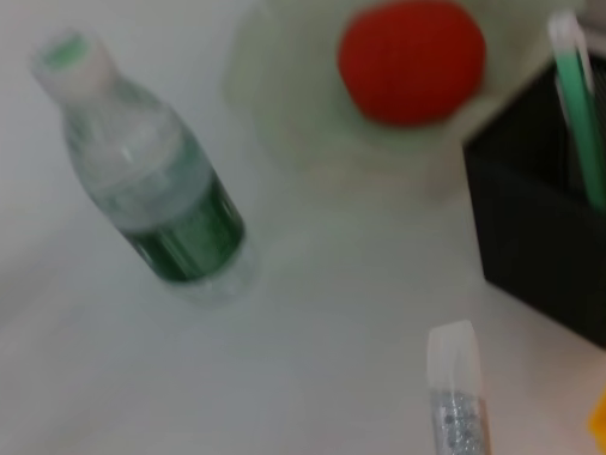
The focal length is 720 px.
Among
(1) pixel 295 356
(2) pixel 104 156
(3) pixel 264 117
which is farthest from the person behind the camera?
(3) pixel 264 117

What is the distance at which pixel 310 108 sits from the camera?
1.586ft

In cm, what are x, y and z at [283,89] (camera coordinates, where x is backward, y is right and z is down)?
(-48.8, -1.3, -9.3)

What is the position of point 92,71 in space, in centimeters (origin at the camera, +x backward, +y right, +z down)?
(-30.5, -8.8, -6.5)

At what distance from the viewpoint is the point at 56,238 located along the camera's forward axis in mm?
514

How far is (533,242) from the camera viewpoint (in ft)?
1.023

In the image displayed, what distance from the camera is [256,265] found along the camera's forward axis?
42.4cm

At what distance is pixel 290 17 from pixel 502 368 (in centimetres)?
29.0

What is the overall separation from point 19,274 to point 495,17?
36.2 cm

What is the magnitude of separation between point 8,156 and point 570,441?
48.2 centimetres

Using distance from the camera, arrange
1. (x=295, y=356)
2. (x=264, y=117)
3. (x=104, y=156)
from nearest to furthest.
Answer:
(x=104, y=156)
(x=295, y=356)
(x=264, y=117)

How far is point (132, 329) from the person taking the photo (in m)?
0.435

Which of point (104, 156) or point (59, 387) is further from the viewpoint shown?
point (59, 387)

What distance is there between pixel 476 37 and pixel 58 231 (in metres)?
0.313

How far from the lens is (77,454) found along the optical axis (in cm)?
38.9

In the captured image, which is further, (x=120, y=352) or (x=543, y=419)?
(x=120, y=352)

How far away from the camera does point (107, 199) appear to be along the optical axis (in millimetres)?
341

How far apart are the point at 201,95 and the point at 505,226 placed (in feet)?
1.071

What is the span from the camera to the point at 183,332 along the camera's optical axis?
1.385 feet

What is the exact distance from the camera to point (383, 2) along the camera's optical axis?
495 millimetres

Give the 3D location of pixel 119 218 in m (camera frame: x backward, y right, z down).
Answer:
(-0.353, -0.090, -0.004)

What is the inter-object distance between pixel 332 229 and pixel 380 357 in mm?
97
